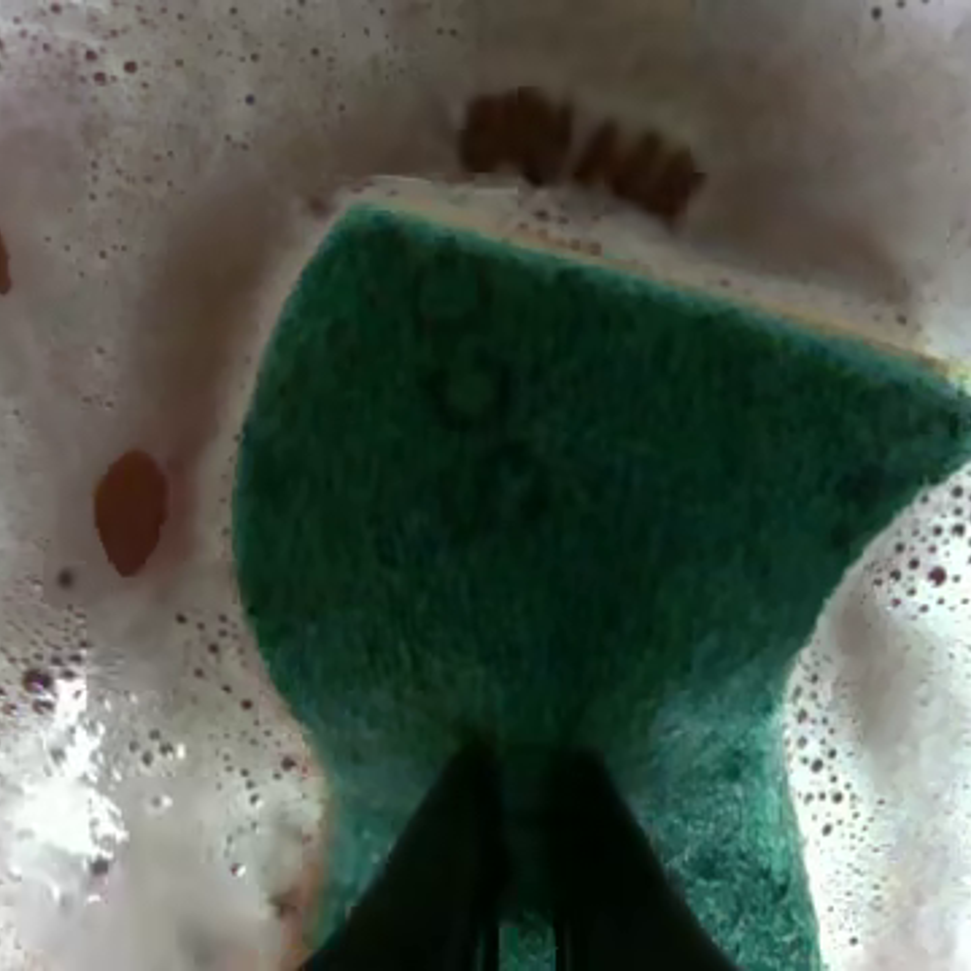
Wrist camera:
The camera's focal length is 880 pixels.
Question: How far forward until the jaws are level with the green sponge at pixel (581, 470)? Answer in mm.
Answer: Roughly 11 mm ahead of the tips.

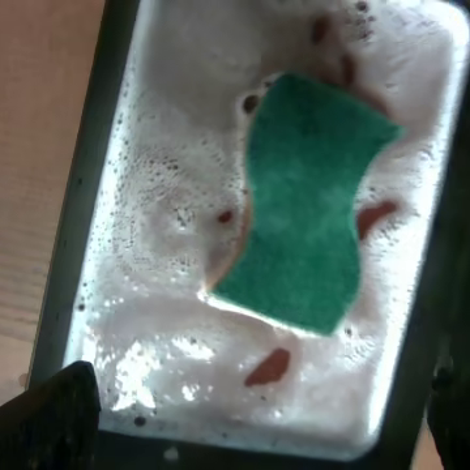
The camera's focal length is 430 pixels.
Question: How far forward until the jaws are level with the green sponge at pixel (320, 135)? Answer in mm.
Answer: Roughly 130 mm ahead of the tips.

